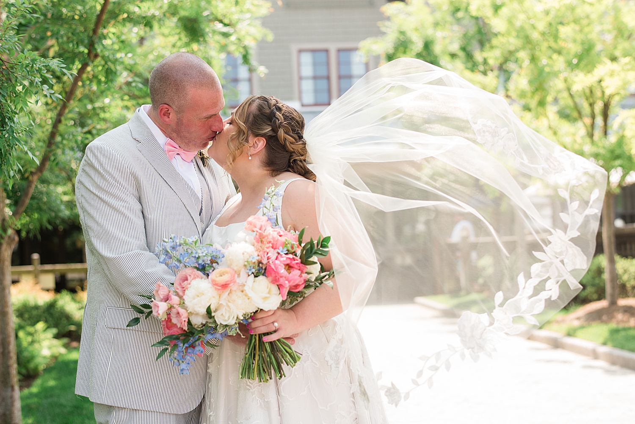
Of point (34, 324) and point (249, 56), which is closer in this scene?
point (249, 56)

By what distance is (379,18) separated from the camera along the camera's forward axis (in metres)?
18.0

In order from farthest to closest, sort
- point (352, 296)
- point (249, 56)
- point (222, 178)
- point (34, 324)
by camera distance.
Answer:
point (34, 324)
point (249, 56)
point (222, 178)
point (352, 296)

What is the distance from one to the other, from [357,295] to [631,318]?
875 cm

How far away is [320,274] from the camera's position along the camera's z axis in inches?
106

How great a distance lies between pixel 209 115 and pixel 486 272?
1704 mm

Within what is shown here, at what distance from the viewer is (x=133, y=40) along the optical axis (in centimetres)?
628

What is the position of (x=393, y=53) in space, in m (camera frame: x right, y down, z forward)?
(1.72, -3.61, 13.02)

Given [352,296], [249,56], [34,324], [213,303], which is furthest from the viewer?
[34,324]

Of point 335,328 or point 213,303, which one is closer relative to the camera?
point 213,303

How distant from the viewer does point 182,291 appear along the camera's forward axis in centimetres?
235

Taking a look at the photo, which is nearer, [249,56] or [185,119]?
[185,119]

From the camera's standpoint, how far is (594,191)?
303 centimetres

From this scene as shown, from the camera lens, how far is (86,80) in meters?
4.92

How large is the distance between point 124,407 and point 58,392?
16.6ft

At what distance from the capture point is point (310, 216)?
278 centimetres

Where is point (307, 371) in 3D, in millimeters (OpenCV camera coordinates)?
(-46, 776, 2787)

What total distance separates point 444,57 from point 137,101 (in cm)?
865

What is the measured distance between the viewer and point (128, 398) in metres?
2.70

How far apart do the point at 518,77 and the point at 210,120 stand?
8.58 m

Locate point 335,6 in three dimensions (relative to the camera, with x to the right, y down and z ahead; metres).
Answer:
(0.56, -6.40, 17.83)

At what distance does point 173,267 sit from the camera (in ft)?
8.36

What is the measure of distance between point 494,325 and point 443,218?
65 cm
